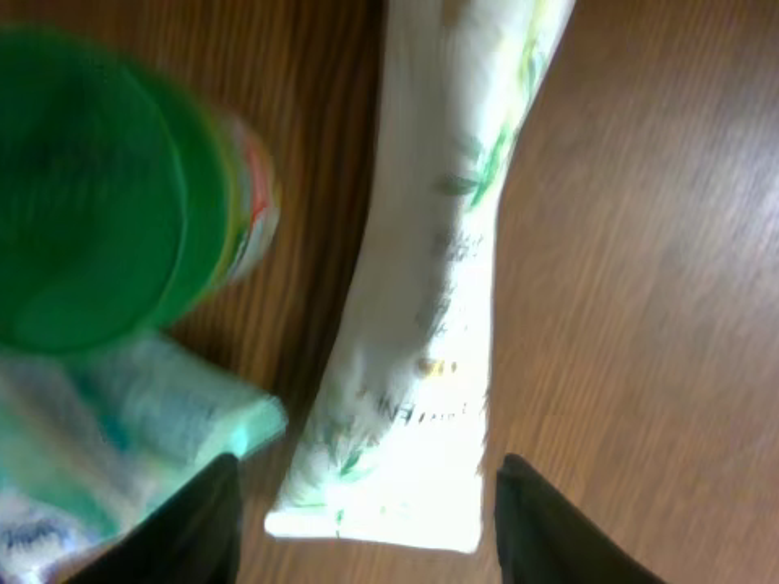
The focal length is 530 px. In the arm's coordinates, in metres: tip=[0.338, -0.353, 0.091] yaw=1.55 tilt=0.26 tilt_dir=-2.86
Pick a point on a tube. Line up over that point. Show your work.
Tube: at (383, 484)
Where the gripper would land: (381, 353)
Error right in the image ≈ 0.002 m
Error up in the image ≈ -0.047 m
Image right, in the arm's axes = (cos(yaw), sin(yaw)) = (cos(1.55), sin(1.55)) = (0.021, 1.000)
Image up, in the arm's axes = (-sin(yaw), cos(yaw)) = (-1.000, 0.021)
Move = error right × image right + error up × image up = 0.002 × (0.021, 1.000) + (-0.047) × (-1.000, 0.021) = (0.047, 0.001) m
Goal = tip + move = (0.338, -0.353) + (0.047, 0.001) = (0.385, -0.352) m
Distance to move = √(0.047² + 0.001²) = 0.047 m
Lined up already (within 0.02 m)? 0.047 ≥ 0.02, so no
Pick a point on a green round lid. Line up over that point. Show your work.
Green round lid: at (26, 169)
Where the gripper would land: (381, 353)
Error right in the image ≈ -0.066 m
Error up in the image ≈ 0.056 m
Image right, in the arm's axes = (cos(yaw), sin(yaw)) = (cos(1.55), sin(1.55)) = (0.021, 1.000)
Image up, in the arm's axes = (-sin(yaw), cos(yaw)) = (-1.000, 0.021)
Move = error right × image right + error up × image up = -0.066 × (0.021, 1.000) + 0.056 × (-1.000, 0.021) = (-0.057, -0.065) m
Goal = tip + move = (0.338, -0.353) + (-0.057, -0.065) = (0.281, -0.418) m
Distance to move = √((-0.057)² + (-0.065)²) = 0.086 m
Lined up already (within 0.02 m)? 0.086 ≥ 0.02, so no
